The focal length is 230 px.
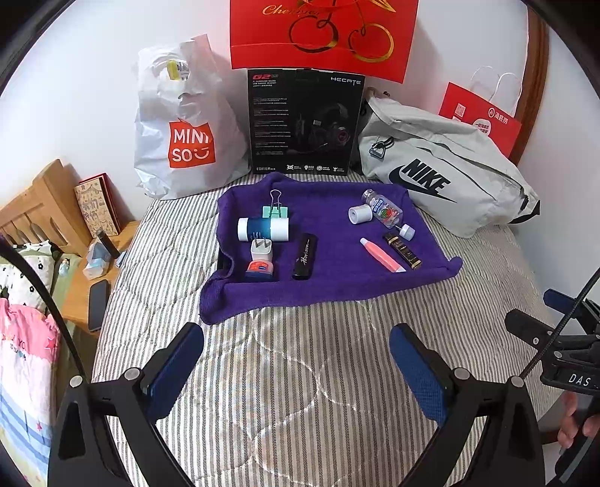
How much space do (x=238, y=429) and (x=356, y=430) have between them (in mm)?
130

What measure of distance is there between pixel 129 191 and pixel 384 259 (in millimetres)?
727

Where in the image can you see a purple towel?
(337,277)

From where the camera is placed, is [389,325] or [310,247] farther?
[310,247]

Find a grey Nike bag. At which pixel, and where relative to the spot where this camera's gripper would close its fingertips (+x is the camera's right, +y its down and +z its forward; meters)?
(446, 168), offset (0.276, -0.203, 0.204)

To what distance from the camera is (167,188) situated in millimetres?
390

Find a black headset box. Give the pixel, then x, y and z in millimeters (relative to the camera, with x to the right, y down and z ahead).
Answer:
(303, 122), at (13, -260, 378)

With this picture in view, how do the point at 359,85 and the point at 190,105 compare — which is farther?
the point at 359,85

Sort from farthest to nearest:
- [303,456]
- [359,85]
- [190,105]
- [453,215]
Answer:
[453,215]
[359,85]
[190,105]
[303,456]

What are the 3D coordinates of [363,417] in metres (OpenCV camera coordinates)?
(0.075, 0.177, 0.206)

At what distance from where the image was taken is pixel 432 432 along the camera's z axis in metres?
0.184

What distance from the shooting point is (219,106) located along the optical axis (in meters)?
0.290

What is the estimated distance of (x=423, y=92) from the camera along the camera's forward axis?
0.379 m

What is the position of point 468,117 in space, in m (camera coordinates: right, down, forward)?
(0.375, -0.311, 0.322)

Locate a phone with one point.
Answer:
[98,304]

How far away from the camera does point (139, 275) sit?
0.310 metres

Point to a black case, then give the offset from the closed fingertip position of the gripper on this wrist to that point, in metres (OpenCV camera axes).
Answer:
(305,256), offset (0.012, -0.040, 0.193)

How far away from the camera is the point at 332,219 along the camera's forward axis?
0.387 m

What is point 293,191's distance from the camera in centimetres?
40.0

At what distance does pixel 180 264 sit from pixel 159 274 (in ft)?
0.126

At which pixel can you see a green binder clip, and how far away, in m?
(275, 209), 0.370 m

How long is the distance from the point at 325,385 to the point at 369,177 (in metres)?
0.421

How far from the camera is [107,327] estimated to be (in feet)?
0.822
